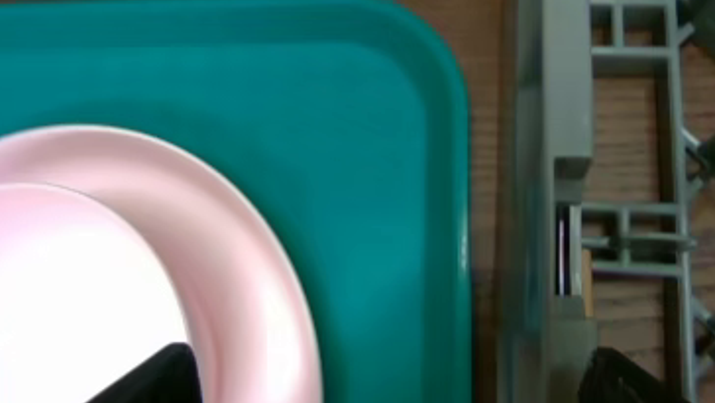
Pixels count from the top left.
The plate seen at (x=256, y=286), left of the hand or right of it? left
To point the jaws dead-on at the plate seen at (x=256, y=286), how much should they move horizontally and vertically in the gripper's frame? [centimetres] 4.3cm left, 5.7cm down
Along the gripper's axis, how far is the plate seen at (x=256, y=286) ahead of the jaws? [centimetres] ~9.8cm
